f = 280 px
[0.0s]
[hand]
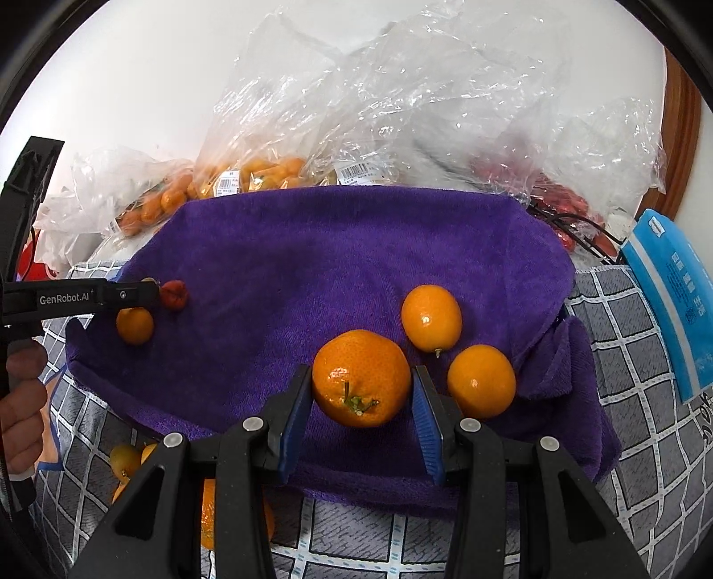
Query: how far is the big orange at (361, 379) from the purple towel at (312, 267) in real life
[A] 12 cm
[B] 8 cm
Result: A
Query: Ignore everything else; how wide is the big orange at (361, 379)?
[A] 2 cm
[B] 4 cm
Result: B
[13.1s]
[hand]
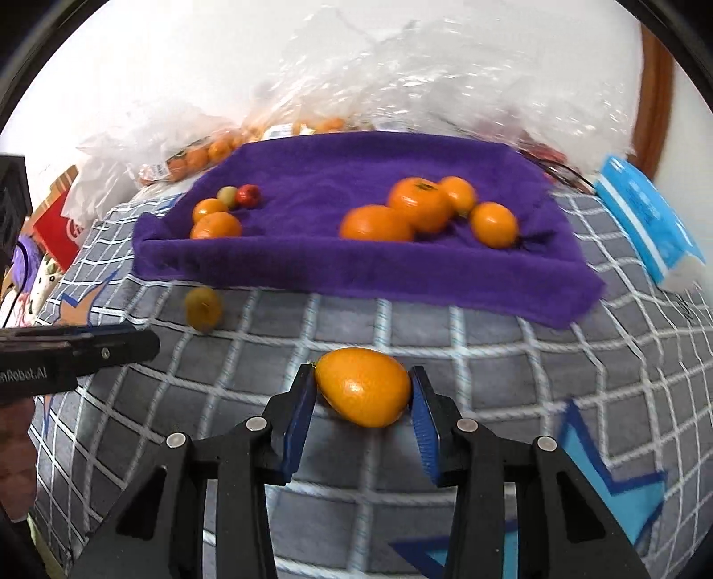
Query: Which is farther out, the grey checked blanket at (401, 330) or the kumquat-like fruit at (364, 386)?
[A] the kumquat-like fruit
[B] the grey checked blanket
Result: B
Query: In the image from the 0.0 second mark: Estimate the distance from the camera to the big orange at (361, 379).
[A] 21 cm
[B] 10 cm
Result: B
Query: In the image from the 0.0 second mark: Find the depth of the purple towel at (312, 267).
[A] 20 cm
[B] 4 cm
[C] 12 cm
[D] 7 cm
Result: A
